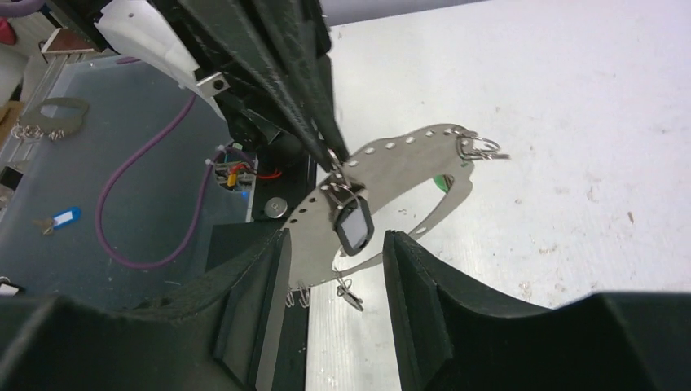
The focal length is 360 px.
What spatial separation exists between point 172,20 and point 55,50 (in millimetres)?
825

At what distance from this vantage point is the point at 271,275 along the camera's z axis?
11.4 centimetres

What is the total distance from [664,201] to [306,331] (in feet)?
1.324

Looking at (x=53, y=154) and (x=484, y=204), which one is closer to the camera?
(x=484, y=204)

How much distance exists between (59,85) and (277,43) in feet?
2.568

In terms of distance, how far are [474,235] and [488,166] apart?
0.092 m

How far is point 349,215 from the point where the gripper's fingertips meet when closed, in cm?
1.5

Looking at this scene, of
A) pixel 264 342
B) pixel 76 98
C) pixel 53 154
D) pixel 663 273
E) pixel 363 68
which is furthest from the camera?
pixel 76 98

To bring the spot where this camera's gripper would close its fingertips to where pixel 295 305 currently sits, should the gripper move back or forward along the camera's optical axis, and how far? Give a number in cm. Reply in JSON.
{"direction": "forward", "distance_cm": 24.3}

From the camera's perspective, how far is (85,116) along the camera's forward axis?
62.6cm

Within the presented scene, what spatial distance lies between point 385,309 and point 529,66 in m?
0.387

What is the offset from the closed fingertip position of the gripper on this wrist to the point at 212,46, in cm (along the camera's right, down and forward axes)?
(-5.8, -8.8, 1.6)

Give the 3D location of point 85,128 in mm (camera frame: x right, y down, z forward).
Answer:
(-449, -116, 610)

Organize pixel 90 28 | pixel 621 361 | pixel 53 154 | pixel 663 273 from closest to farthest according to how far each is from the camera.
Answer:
pixel 621 361 < pixel 663 273 < pixel 90 28 < pixel 53 154

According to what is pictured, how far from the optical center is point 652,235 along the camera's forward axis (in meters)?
0.356

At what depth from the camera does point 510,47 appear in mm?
512

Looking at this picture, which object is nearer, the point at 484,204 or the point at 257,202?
the point at 484,204

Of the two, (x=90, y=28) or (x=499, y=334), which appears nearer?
(x=499, y=334)

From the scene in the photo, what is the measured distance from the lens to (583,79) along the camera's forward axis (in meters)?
0.461

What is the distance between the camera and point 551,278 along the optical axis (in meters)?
0.355

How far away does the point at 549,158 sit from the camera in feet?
1.371

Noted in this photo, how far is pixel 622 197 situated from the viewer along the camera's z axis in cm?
37.9

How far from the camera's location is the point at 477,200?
41.0 cm

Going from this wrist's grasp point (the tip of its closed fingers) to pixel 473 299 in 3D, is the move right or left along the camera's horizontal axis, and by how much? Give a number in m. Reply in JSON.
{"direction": "right", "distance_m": 0.031}

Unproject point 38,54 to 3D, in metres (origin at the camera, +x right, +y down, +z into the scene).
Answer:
(-1.775, -0.816, 2.039)

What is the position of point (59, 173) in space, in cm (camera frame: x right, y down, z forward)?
(-46.3, -3.6, 57.0)

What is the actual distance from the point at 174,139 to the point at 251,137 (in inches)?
9.76
